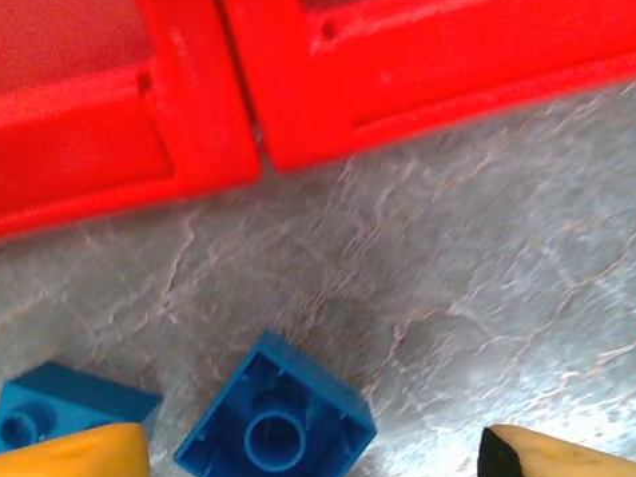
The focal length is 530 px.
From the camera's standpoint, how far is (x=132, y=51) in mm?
127

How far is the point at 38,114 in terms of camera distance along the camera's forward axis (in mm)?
84

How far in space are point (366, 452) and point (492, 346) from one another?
42 millimetres

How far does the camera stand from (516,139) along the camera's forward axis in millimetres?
132

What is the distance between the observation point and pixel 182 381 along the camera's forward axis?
5.19 inches

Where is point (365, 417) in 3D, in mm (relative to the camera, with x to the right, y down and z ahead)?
(10, 39, 112)

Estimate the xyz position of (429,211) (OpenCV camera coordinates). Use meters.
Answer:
(0.028, -0.007, 0.132)

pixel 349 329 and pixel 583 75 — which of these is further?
pixel 349 329

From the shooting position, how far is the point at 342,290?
0.13 m

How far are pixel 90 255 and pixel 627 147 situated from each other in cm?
13.6

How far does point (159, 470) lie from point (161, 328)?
3.8 cm

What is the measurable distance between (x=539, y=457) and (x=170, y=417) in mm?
91

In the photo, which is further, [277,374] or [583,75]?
[277,374]

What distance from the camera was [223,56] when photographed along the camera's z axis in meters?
0.08

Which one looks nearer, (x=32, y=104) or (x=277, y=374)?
(x=32, y=104)

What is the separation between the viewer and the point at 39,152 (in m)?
0.09

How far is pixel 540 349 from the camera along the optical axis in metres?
0.13

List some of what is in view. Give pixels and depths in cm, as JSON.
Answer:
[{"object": "upturned blue brick", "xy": [275, 437], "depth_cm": 11.9}]
